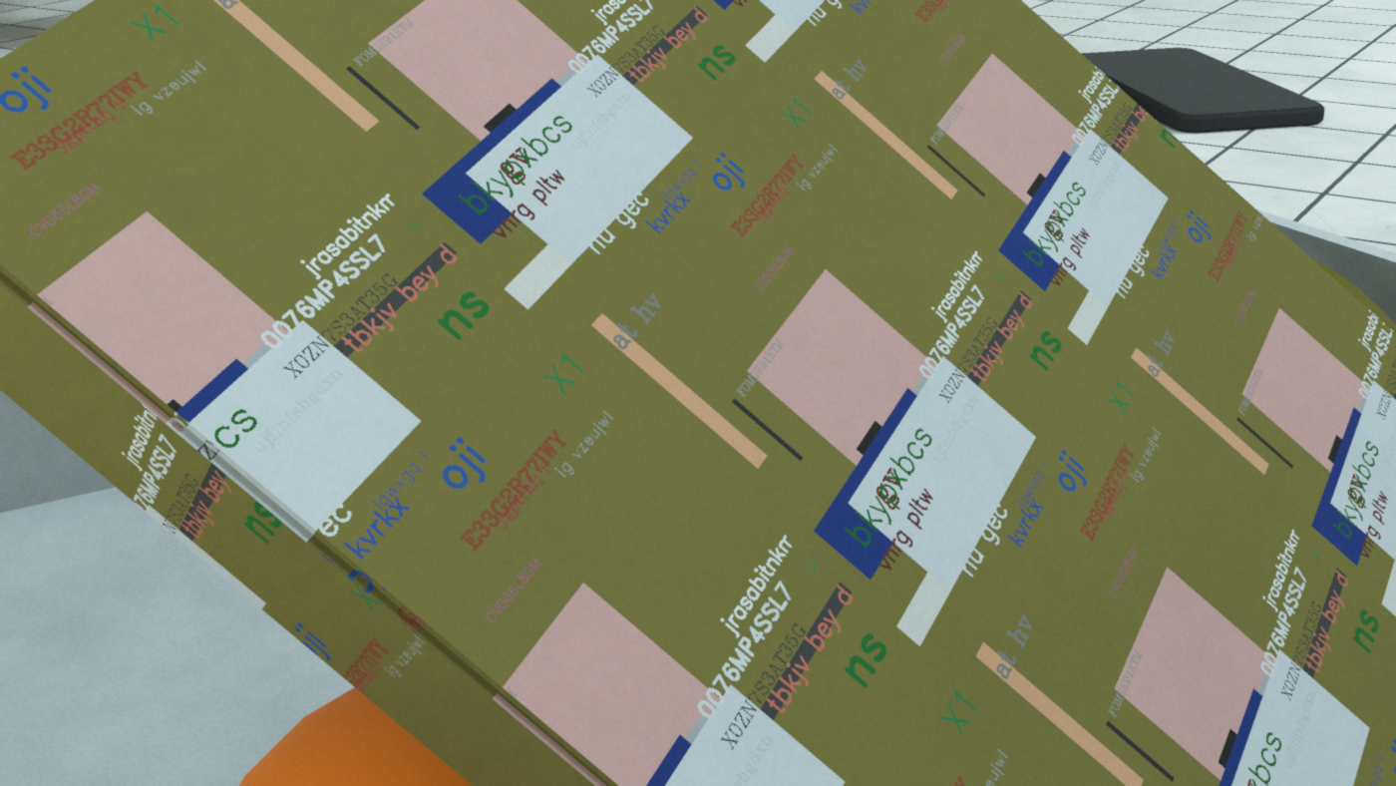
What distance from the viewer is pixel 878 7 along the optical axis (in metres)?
0.213

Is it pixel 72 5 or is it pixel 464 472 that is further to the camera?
pixel 72 5

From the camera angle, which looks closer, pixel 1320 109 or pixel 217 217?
pixel 217 217

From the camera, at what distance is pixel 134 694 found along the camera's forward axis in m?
0.311

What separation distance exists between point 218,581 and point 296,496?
0.224 meters

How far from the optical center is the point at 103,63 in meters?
0.154

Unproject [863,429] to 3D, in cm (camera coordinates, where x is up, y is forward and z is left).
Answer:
(-0.4, 17.7, -1.8)

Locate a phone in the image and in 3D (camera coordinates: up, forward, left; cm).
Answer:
[1204, 92], at (14.1, 74.2, -23.6)

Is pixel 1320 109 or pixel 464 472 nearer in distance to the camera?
pixel 464 472

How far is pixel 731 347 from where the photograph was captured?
0.174 metres

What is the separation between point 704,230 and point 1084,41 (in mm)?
777

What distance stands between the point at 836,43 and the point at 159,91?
0.289ft

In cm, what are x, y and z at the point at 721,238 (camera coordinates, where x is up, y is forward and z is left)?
(1.8, 18.1, -0.3)

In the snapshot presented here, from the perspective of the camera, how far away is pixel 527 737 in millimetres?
144

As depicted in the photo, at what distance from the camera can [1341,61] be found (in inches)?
32.89

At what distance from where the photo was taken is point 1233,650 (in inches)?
7.36

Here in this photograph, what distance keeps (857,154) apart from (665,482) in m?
0.058

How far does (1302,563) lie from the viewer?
200mm
